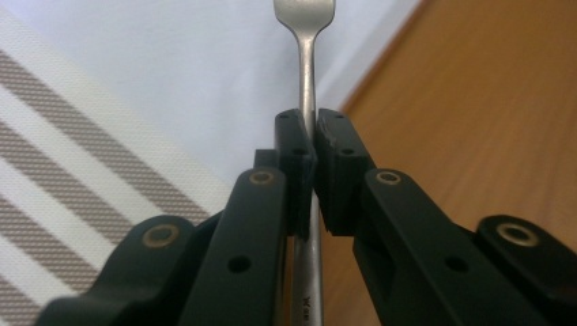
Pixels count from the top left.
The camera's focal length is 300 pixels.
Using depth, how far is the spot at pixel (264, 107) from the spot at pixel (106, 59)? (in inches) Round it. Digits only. 3
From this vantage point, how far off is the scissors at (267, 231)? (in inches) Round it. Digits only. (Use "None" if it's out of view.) None
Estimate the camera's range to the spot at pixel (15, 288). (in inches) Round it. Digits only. 5
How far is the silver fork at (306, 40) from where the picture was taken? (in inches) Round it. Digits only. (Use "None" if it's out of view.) 5
